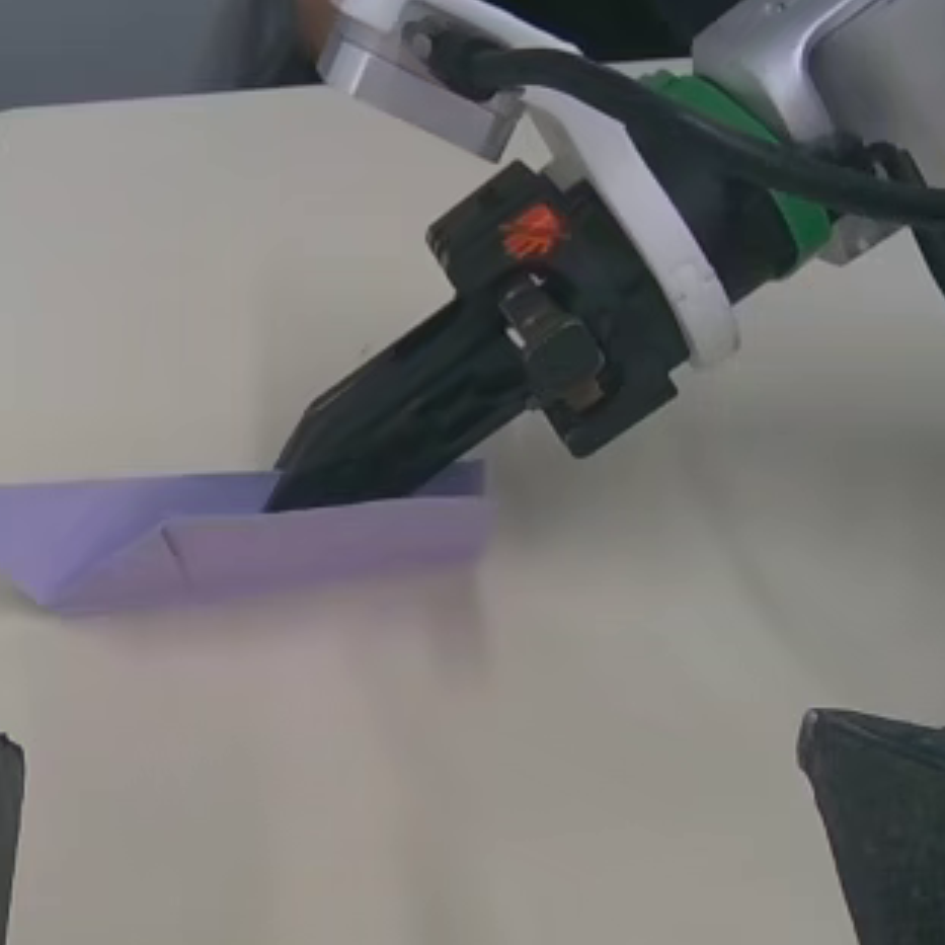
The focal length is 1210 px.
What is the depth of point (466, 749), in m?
0.27
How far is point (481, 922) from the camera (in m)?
0.24
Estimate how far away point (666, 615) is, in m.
0.29
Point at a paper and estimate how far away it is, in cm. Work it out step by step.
Position in the image: (153, 539)
Endpoints: (200, 474), (207, 599)
Span in the image = √((207 − 200)² + (599 − 474)²) = 125 px
Physical span ≈ 3.1 cm
Distance from the camera = focal length × physical span ÷ span in the image = 1210 × 3.1 ÷ 125 = 30.0 cm
